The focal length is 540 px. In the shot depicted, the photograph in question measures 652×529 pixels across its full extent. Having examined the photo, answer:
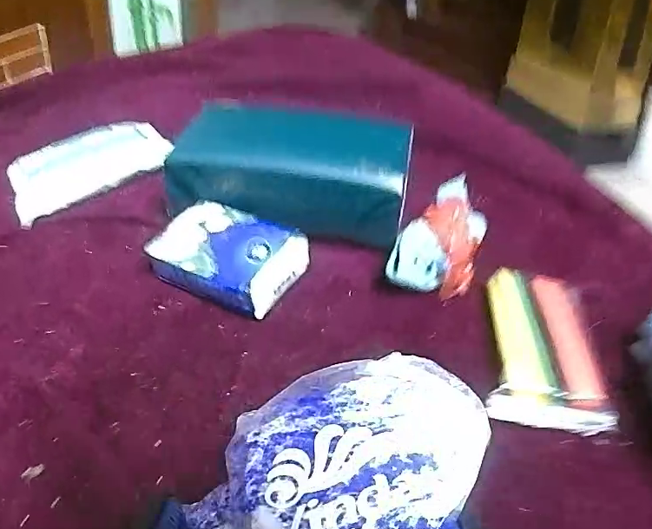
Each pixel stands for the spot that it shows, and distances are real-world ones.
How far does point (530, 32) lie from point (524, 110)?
13.98 inches

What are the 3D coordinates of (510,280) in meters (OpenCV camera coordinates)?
(0.101, 0.006, 0.283)

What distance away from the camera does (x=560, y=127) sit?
2.019m

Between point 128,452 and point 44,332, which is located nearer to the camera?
point 128,452

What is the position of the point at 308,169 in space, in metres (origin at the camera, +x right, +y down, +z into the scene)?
(-0.009, -0.053, 0.294)

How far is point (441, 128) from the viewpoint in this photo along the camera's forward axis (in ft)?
1.515

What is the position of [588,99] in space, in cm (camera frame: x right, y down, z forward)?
(103.2, -69.9, 188.4)

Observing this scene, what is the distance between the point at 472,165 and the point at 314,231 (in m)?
0.175

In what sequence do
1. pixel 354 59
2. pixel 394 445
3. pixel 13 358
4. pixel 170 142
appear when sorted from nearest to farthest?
pixel 394 445
pixel 13 358
pixel 170 142
pixel 354 59

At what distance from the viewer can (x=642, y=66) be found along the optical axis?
1888 millimetres

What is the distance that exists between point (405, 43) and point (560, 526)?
9.952 feet

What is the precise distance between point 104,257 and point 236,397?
13.5 centimetres

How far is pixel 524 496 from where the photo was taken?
20.3 cm

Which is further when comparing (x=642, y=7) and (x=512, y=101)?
(x=512, y=101)

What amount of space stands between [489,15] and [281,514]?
3218 mm

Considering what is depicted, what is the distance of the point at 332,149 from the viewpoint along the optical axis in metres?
0.311

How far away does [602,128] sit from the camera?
202.5 cm

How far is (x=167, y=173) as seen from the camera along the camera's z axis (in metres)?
0.304

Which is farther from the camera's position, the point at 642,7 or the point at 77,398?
the point at 642,7

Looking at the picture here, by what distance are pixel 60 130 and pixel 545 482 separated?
464 millimetres

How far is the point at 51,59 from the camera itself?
977mm

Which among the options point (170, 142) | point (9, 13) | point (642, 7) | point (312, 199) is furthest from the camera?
point (642, 7)

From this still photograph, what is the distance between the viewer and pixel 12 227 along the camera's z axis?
1.075 feet
